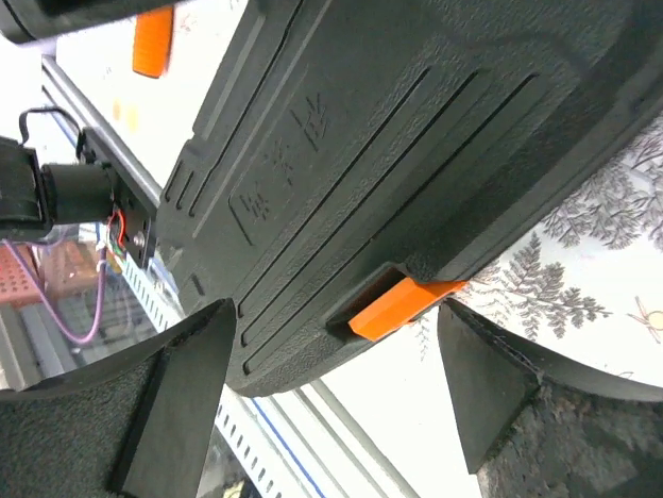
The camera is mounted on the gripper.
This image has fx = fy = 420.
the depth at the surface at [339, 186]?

Depth: 0.147 m.

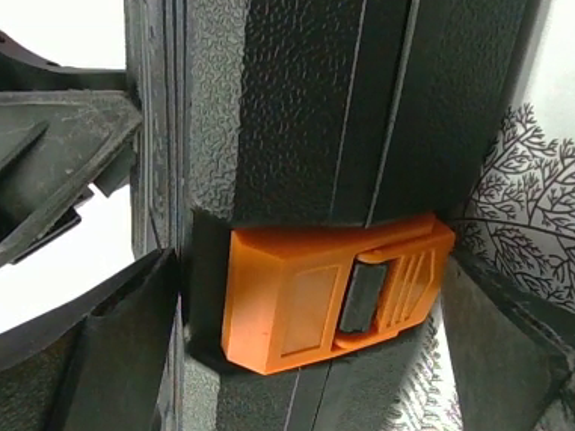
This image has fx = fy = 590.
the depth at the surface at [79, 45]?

Depth: 0.730 m.

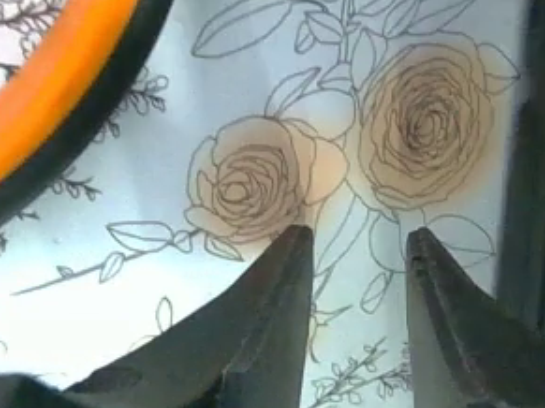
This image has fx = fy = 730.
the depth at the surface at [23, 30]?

Depth: 0.115 m.

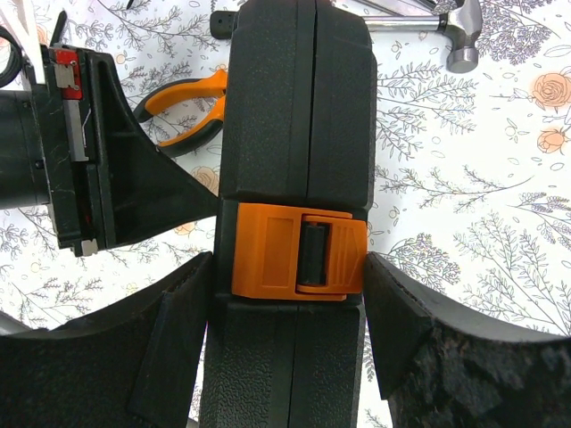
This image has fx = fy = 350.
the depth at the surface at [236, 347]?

Depth: 0.126 m.

